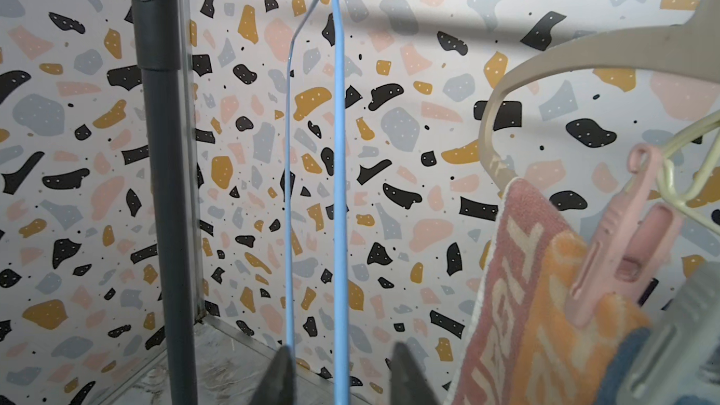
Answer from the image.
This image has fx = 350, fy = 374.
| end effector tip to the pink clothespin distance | 0.131m. |
